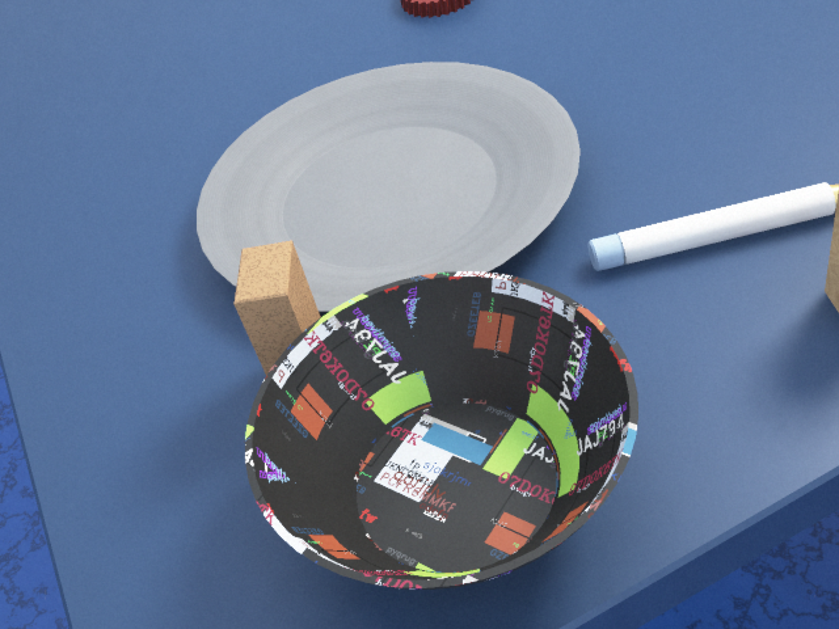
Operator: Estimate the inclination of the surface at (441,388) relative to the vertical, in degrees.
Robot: 35
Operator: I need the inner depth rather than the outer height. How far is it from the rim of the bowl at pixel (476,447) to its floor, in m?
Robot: 0.046
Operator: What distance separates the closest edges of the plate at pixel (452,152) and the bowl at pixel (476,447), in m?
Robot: 0.032
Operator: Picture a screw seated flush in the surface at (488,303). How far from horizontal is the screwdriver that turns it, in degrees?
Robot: 29
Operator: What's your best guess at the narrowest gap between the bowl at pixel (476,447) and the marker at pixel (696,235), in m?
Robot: 0.069
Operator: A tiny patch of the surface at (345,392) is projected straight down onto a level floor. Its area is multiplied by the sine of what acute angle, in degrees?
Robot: 33
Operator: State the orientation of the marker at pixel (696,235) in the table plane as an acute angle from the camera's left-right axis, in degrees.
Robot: 9
